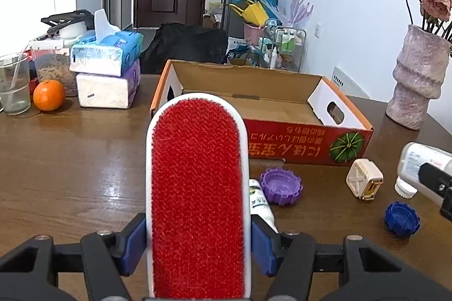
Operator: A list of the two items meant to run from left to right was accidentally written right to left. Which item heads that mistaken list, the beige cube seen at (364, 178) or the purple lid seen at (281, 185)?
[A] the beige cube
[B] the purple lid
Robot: [A] the beige cube
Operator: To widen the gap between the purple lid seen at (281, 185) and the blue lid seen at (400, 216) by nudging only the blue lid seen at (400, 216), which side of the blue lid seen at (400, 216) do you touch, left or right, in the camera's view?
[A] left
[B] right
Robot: [A] left
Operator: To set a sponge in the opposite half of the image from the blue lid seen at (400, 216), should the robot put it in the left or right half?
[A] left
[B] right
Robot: [A] left
